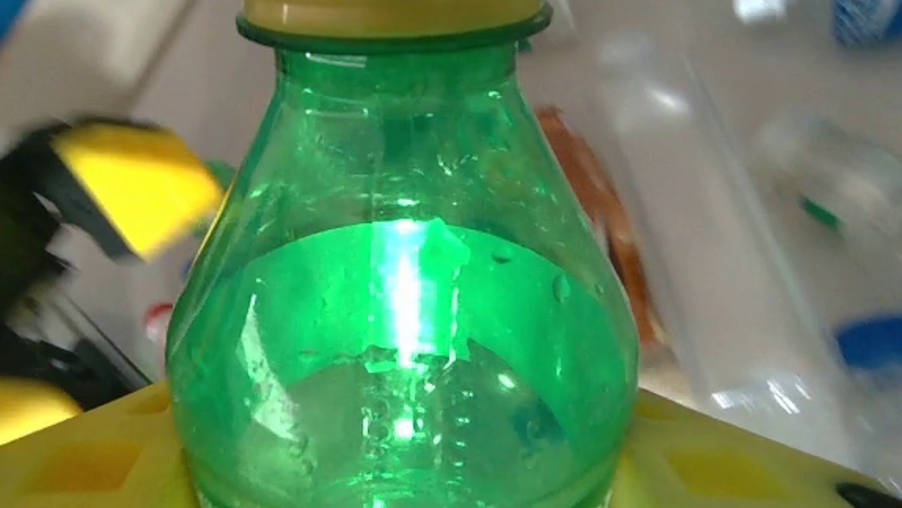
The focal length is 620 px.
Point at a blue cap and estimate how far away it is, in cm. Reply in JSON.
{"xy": [872, 340], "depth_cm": 23.3}
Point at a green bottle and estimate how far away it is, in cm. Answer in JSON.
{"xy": [404, 334], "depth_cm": 6.0}
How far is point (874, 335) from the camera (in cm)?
23.4
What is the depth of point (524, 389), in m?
0.06
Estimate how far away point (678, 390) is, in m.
0.27
